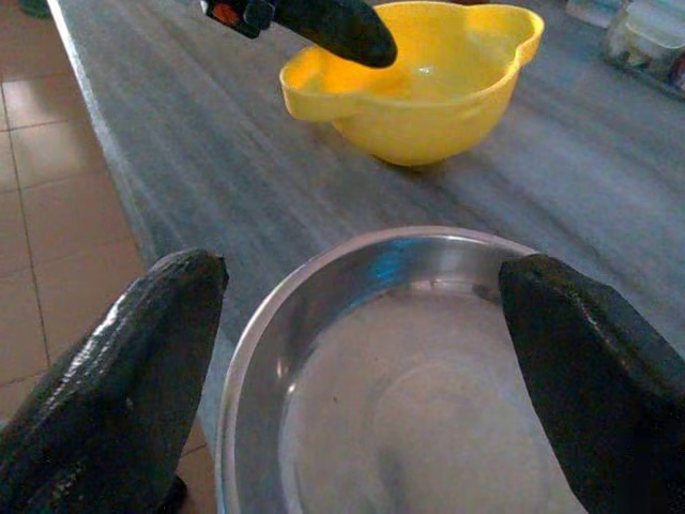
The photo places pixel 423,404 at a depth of 171 mm.
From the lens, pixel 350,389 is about 173 mm away.
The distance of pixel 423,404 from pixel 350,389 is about 30 mm.
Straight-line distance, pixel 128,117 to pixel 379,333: 251 mm.
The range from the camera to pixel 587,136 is 321 mm.
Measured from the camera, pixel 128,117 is 313 mm away.
